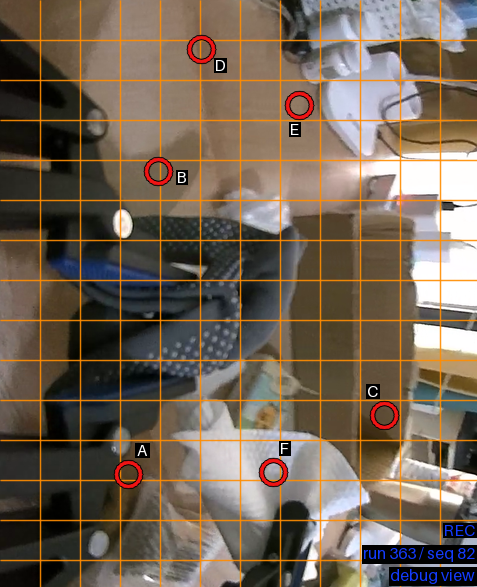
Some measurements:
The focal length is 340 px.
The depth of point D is 20.5 centimeters.
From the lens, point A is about 18.7 centimeters away.
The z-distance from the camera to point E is 28.0 centimeters.
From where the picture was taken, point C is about 34.6 centimeters away.
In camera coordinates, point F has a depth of 16.6 centimeters.
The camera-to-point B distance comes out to 19.7 centimeters.
